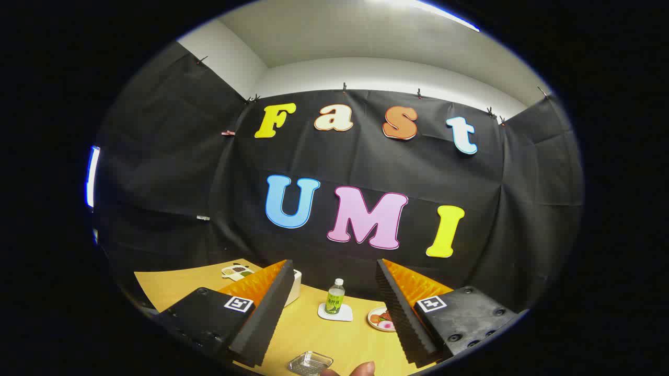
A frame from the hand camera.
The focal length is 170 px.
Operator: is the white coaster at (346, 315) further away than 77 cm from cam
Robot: No
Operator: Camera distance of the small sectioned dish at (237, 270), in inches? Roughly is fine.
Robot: Approximately 29 in
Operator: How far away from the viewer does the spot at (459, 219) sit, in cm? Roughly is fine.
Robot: Approximately 72 cm
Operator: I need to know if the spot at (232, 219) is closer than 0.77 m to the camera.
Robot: No
